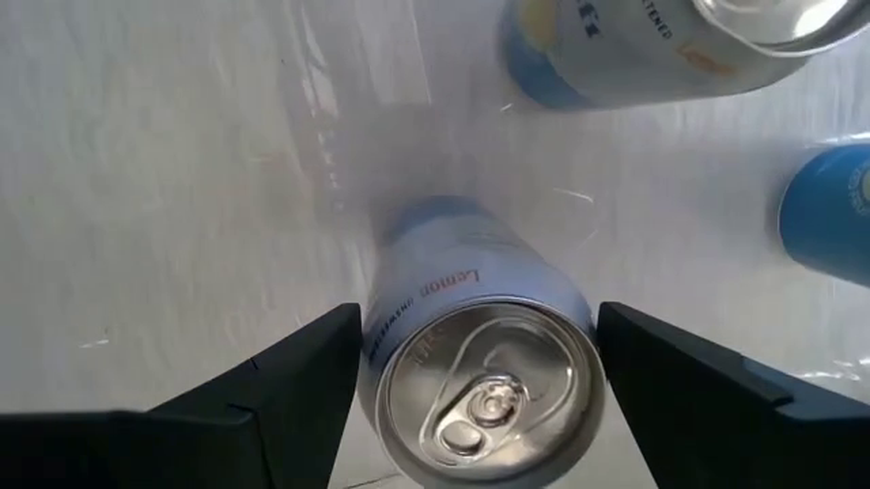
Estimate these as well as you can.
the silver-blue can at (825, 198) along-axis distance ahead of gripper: 10 cm
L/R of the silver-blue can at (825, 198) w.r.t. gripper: right
